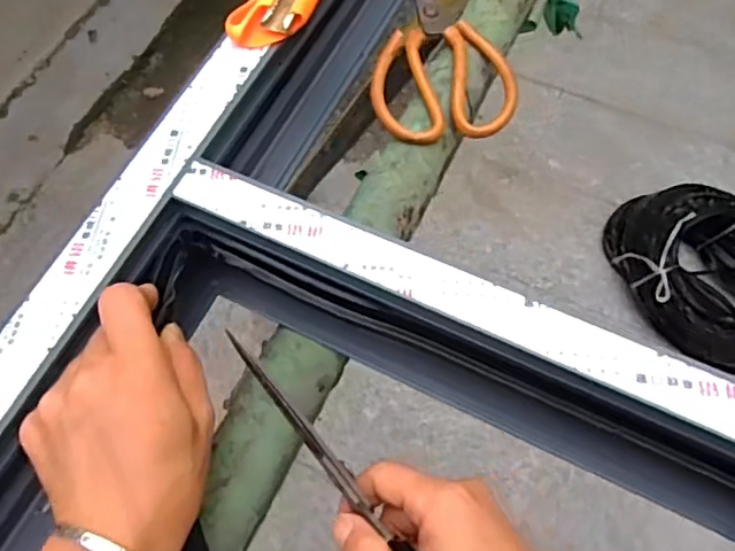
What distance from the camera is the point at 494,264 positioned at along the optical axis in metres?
1.631

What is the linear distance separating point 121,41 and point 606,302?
1549 millimetres

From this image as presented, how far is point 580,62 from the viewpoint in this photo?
71.54 inches

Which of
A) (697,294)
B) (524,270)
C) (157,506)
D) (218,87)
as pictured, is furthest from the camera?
(524,270)

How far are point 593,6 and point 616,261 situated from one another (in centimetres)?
89.5

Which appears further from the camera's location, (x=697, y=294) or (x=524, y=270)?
(x=524, y=270)

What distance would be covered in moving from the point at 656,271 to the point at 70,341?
51.06 inches

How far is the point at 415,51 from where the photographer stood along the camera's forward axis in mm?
477

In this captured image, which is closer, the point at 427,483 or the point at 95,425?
the point at 95,425

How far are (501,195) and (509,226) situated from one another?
0.083 m

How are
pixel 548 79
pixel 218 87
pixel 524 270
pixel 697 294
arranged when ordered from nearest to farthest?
pixel 218 87 → pixel 697 294 → pixel 524 270 → pixel 548 79

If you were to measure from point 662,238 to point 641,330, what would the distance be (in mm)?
212

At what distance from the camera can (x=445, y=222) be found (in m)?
1.698

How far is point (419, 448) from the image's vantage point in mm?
1459

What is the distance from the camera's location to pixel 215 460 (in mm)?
383

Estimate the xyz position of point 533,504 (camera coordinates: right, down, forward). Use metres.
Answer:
(0.340, 0.466, 1.406)

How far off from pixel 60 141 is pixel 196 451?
5.577 feet

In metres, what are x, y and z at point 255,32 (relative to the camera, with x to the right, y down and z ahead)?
(-0.071, -0.154, 0.408)

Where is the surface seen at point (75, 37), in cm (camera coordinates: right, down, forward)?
(-87.4, -71.4, 191.7)

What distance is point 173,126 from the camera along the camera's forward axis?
388 mm

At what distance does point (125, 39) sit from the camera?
1.942 metres

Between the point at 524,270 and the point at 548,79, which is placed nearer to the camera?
the point at 524,270

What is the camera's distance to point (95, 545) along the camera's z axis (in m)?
0.298
